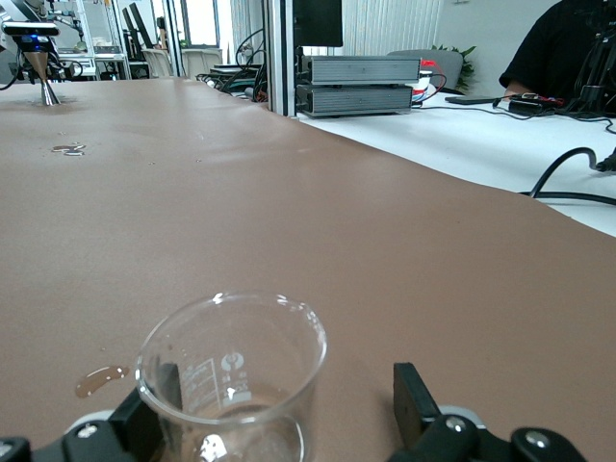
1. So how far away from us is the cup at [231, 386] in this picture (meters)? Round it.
0.16 meters
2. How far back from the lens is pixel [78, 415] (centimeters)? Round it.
15 centimeters
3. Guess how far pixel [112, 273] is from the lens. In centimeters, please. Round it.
24 centimeters
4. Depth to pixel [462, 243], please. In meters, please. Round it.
0.28 meters
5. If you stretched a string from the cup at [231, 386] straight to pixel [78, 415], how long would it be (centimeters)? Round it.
6 centimeters
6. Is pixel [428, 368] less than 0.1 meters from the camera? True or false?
false
